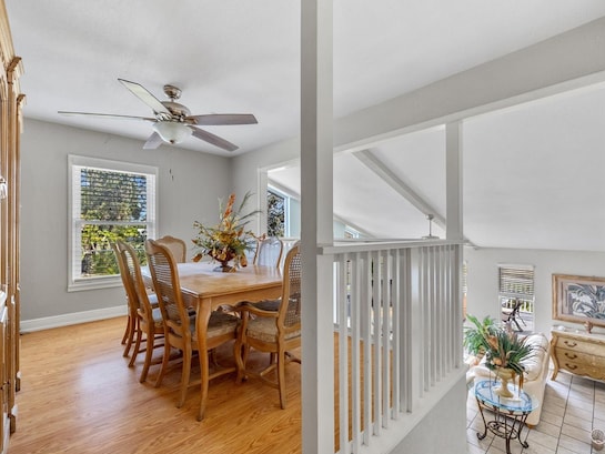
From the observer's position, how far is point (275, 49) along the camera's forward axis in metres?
2.14

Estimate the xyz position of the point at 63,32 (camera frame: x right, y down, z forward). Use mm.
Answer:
(-1500, -1226, 2010)

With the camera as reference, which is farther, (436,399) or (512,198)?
(512,198)

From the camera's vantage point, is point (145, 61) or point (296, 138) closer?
point (145, 61)

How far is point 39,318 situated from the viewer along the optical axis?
3660mm

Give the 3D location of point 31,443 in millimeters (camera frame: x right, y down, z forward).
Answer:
(-1435, 1150, 1697)

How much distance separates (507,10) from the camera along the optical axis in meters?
1.74

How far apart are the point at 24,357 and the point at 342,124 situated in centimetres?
374

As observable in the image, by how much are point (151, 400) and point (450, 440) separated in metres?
2.05

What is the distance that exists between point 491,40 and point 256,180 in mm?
3375

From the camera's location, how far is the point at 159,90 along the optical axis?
110 inches

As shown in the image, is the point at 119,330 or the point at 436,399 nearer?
the point at 436,399

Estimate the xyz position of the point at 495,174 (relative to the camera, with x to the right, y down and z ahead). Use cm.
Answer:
(220, -59, 340)

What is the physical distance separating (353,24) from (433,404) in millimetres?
2361

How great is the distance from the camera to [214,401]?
6.75ft

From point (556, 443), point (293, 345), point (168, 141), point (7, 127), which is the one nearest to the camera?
point (7, 127)

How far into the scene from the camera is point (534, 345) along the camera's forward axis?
4.24 metres

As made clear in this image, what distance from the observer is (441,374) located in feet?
6.67

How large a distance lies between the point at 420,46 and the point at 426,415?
238 centimetres

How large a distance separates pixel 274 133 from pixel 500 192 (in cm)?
293

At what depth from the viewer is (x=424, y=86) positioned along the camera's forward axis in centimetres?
263

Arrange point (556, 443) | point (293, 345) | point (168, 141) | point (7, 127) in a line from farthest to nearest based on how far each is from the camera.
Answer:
point (556, 443) → point (168, 141) → point (293, 345) → point (7, 127)

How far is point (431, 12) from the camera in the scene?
1749mm
